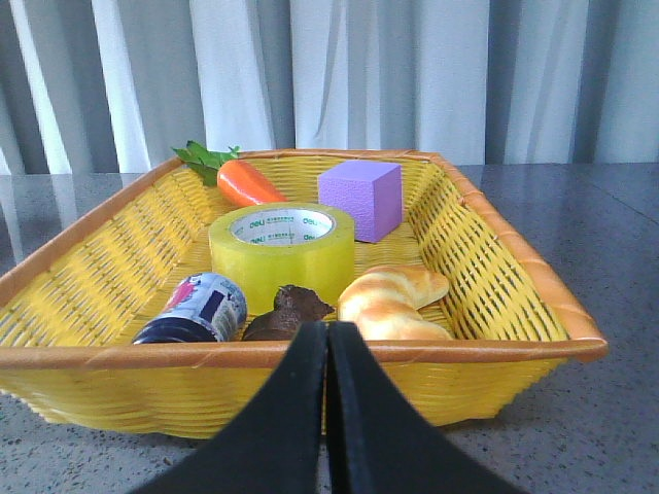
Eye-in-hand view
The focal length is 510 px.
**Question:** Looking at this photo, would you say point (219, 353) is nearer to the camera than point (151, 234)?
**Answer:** yes

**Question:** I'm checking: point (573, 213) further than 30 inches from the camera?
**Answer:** no

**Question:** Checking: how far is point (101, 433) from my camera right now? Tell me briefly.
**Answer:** It's roughly 10.7 inches from the lens.

